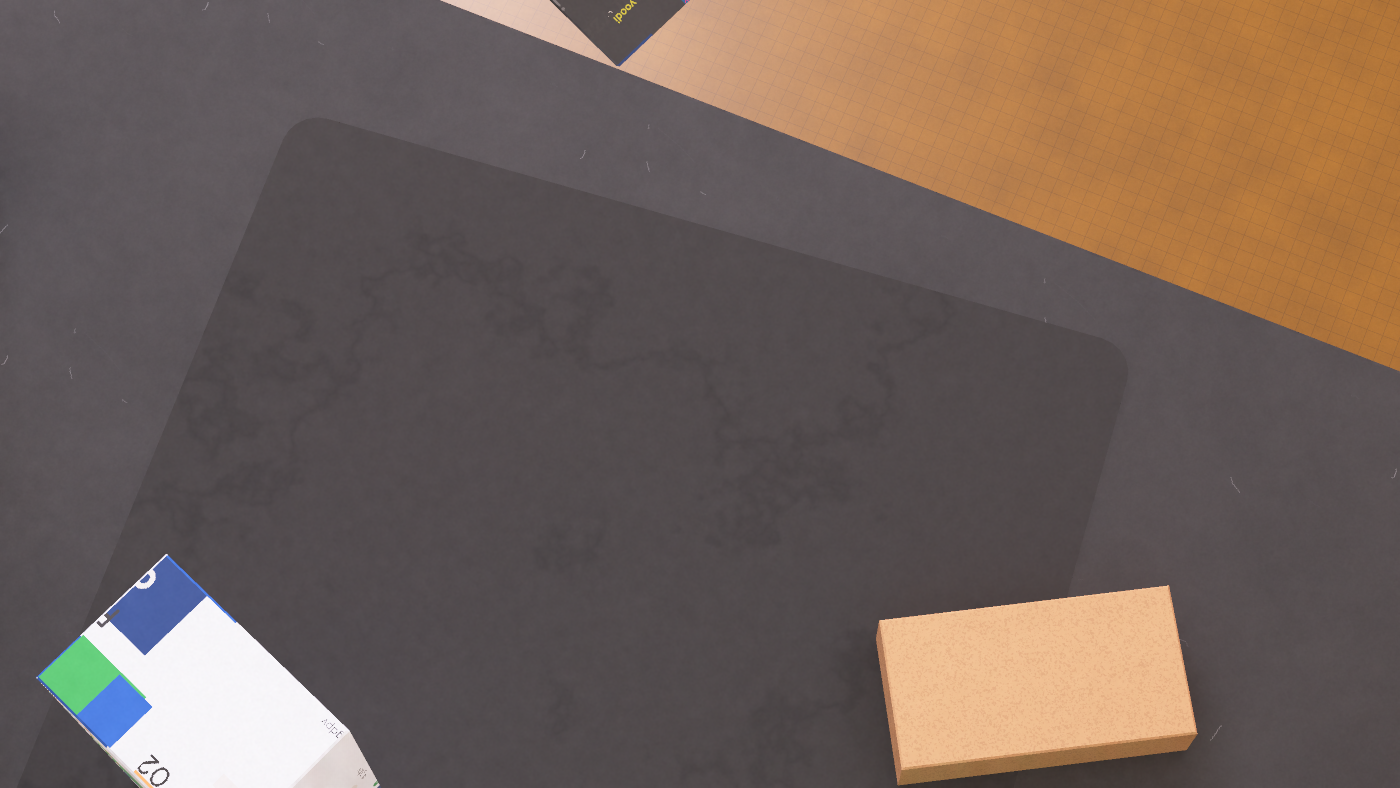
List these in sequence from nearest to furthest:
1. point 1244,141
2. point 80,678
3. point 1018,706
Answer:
point 80,678 → point 1018,706 → point 1244,141

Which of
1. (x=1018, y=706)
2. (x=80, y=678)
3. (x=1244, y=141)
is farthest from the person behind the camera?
(x=1244, y=141)

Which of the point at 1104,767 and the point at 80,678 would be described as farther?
the point at 1104,767

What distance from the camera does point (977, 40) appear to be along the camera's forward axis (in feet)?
6.41

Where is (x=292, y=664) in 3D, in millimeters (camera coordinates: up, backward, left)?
(-111, -1103, 167)

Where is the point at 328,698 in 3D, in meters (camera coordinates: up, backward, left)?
(-0.124, -1.098, 0.151)

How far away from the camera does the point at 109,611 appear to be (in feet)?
3.09

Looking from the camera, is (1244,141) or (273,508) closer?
(273,508)

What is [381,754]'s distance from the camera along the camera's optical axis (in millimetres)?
1089

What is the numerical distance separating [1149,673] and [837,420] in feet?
0.56

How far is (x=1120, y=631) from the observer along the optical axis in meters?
1.07

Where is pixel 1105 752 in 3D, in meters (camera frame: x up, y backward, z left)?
(-0.142, -1.071, -0.161)

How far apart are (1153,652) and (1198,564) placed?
2.35 inches

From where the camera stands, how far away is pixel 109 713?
3.050 ft

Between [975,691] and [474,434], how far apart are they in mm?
239

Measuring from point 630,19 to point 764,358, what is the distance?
0.30 meters

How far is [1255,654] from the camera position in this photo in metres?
1.10

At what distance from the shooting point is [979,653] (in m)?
1.07

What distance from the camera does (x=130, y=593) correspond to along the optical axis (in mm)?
945

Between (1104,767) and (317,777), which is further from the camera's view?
(1104,767)

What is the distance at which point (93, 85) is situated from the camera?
119.9 centimetres

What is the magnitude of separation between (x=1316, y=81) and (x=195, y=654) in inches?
48.00

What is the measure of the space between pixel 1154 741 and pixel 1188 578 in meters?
0.08
